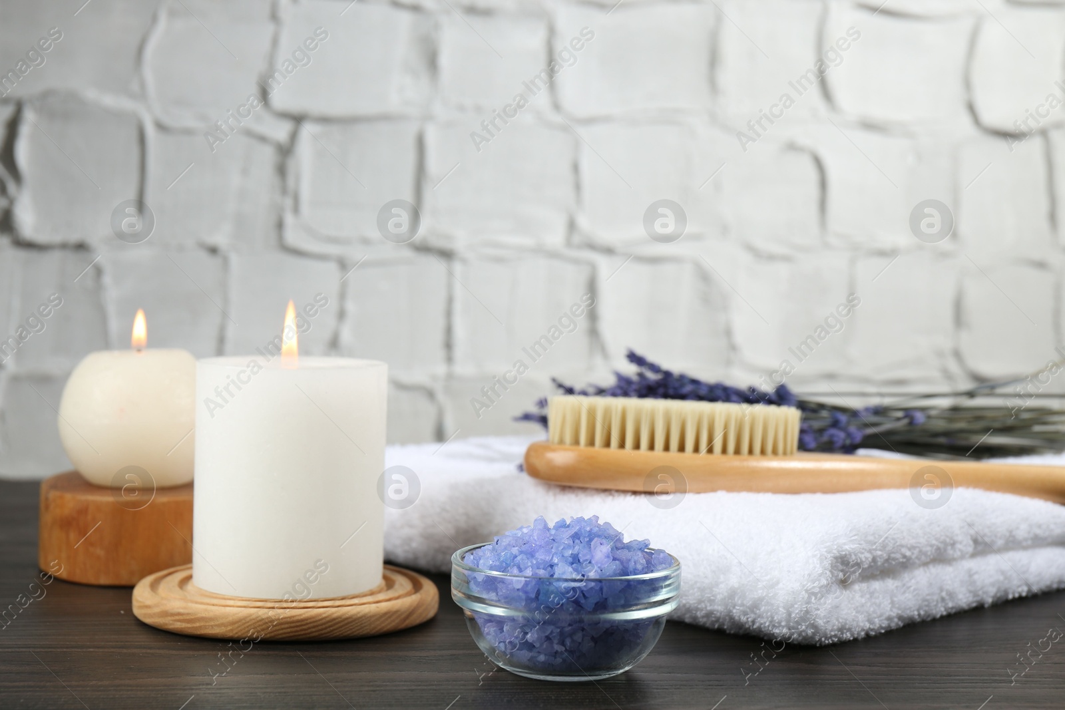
Side to side, the width of the blue sea salt is about 6 cm.
Measured end to end, the clear glass bowl at pixel (564, 619) is approximately 7 cm.
Between the clear glass bowl at pixel (564, 619) and the brush bristle, the greater distance from the camera belongs to the brush bristle.
The straight-line distance between the candle flame at pixel (290, 339) and the wooden candle coaster at pixel (282, 615) is 10 cm.
The real-world length of the wooden candle coaster at pixel (282, 615) comes to approximately 11 cm.
Between the blue sea salt and the candle flame at pixel (290, 339), the one more in the foreground is the blue sea salt.
In real life, the brush bristle is about 10 cm long.
